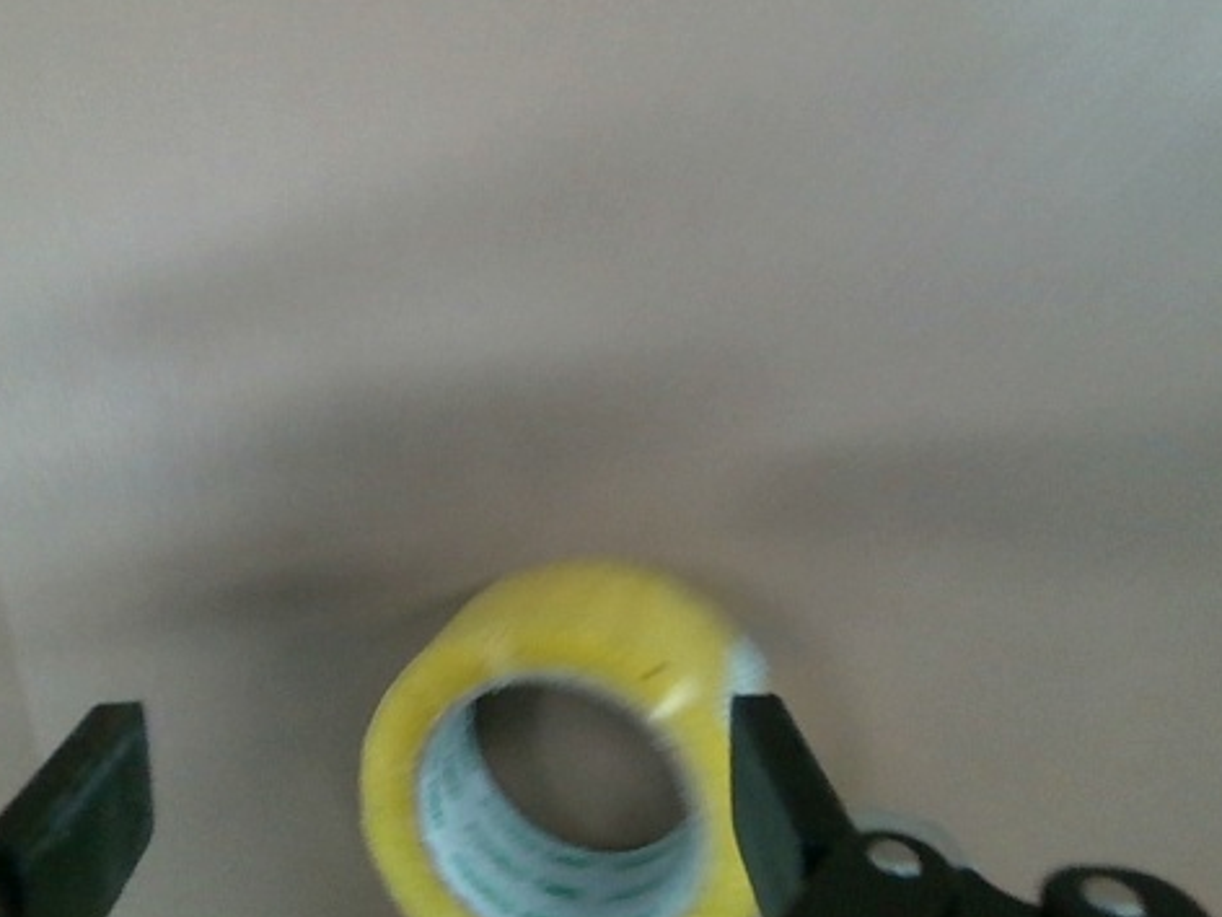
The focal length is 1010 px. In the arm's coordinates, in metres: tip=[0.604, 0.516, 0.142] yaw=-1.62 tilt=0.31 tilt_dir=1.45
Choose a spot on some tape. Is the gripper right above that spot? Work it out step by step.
Tape: at (490, 889)
Where the gripper would land: (612, 507)
Offset right in the image ≈ -0.031 m
Offset up in the image ≈ -0.110 m
Image right, in the arm's axes = (cos(yaw), sin(yaw)) = (cos(-1.62), sin(-1.62)) = (-0.049, -0.999)
Image up, in the arm's axes = (-sin(yaw), cos(yaw)) = (0.999, -0.049)
Move = offset right * image right + offset up * image up = -0.031 * (-0.049, -0.999) + (-0.110) * (0.999, -0.049) = (-0.108, 0.036) m
Target = tip + move = (0.604, 0.516) + (-0.108, 0.036) = (0.496, 0.552) m
Length of the move = sqrt((-0.108)^2 + 0.036^2) = 0.114 m
Lined up (within 0.02 m)? 0.114 >= 0.02, so no
